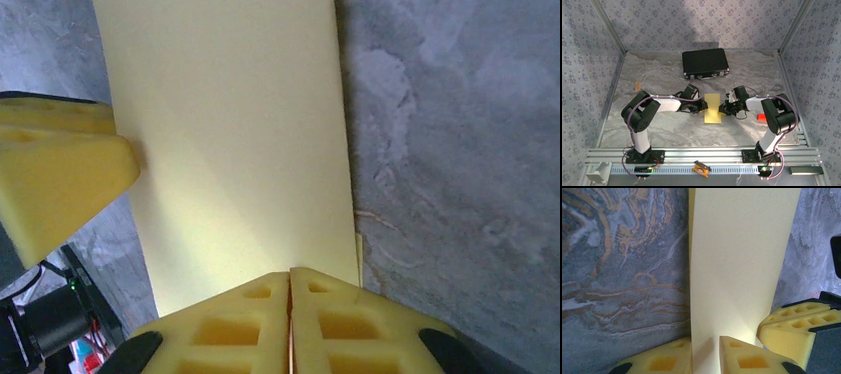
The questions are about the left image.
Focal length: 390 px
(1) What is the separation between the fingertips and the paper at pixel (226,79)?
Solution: My estimate: 5.1 centimeters.
